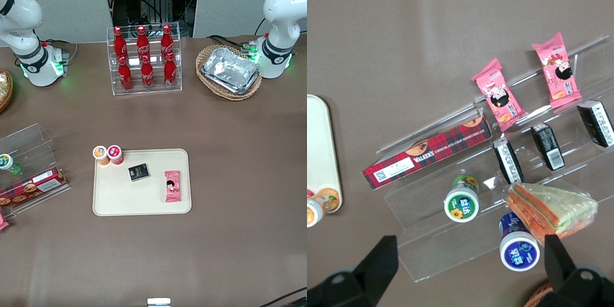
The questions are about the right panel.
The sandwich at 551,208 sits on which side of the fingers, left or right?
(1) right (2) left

1

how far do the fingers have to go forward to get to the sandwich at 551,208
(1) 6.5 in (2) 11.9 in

1

